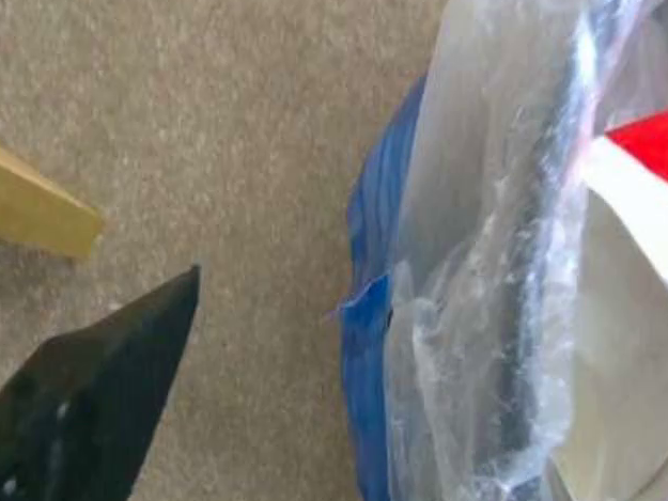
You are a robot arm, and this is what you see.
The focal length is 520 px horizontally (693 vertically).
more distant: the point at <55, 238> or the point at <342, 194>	the point at <342, 194>
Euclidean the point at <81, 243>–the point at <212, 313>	8.4 cm
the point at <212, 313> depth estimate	35.9 cm
